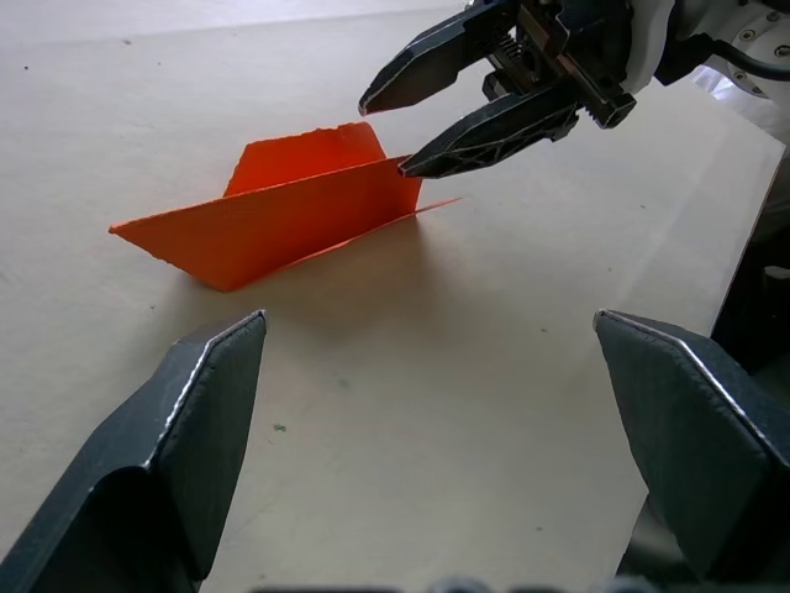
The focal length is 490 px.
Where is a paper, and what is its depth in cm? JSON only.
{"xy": [309, 192], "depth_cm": 18.6}
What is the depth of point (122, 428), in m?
0.063
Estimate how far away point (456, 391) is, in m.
0.199
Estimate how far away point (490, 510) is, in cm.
17.2
